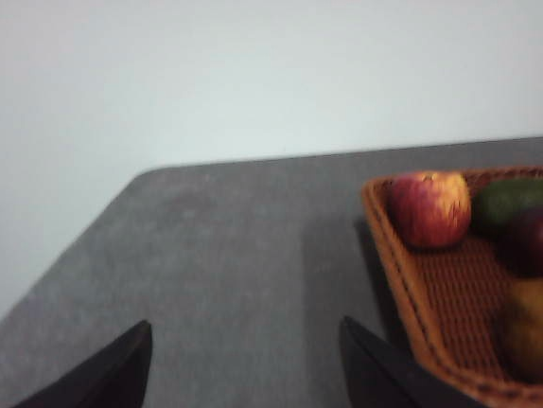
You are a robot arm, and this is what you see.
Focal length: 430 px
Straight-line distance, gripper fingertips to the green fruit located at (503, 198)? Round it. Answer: 35 cm
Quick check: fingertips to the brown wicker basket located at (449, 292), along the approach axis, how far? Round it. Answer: 20 cm
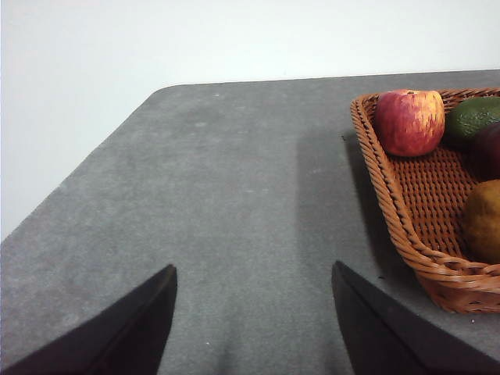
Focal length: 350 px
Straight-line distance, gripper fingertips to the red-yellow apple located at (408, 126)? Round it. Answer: 29 cm
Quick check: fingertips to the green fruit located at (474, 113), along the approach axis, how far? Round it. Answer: 26 cm
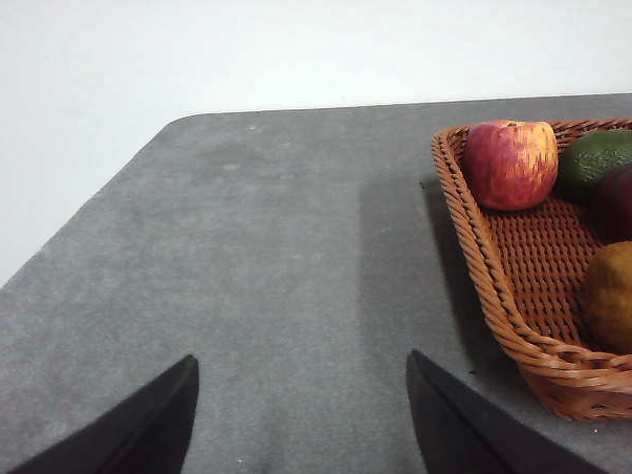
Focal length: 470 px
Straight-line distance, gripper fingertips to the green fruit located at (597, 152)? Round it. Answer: 34 cm
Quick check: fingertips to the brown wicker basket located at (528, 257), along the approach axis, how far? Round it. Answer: 21 cm
